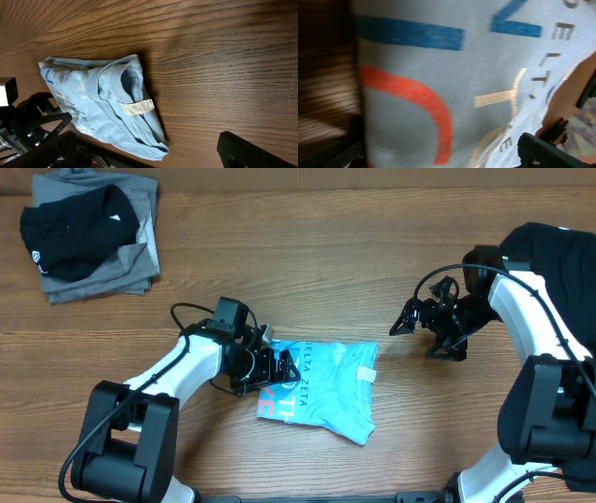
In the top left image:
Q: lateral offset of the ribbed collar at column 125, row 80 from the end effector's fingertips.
2.6 cm left
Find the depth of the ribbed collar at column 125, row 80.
around 18.1 cm
